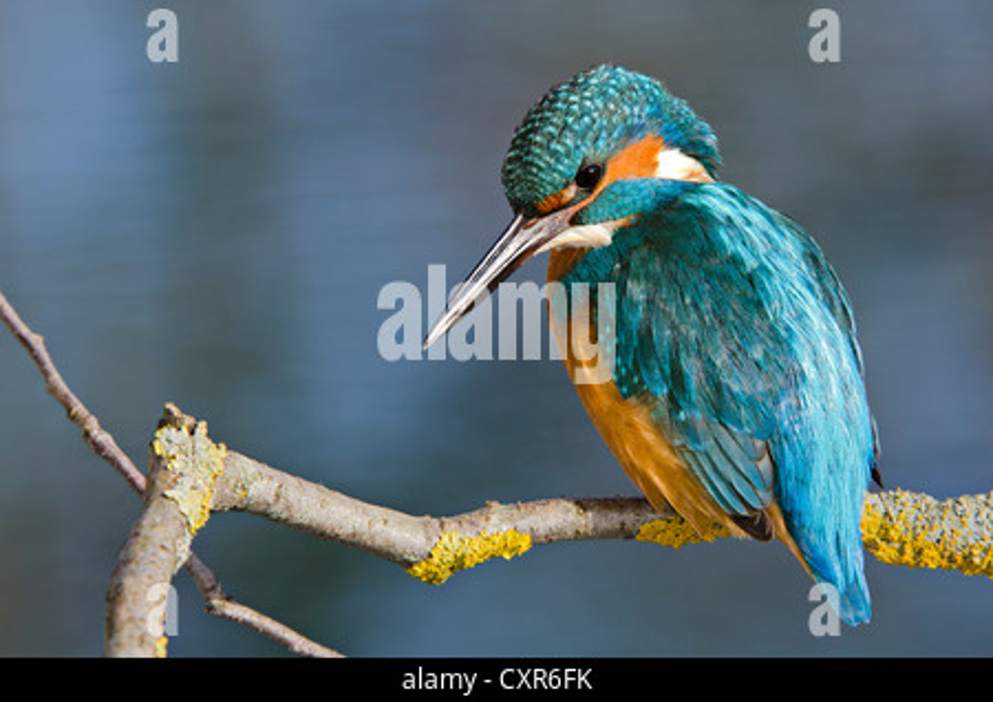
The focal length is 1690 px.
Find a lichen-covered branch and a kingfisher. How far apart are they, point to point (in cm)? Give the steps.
Lichen-covered branch: at (579, 517), depth ≈ 36.0 cm
Kingfisher: at (693, 321), depth ≈ 35.6 cm
Difference in the image plane ≈ 4.8 cm
Depth difference = 36.0 - 35.6 = 0.4 cm
Straight-line distance = √(difference in the image plane² + depth difference²) = √(4.8² + 0.4²) = 4.8 cm
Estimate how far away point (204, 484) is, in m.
0.302
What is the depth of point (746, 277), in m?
0.357
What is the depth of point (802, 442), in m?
0.351
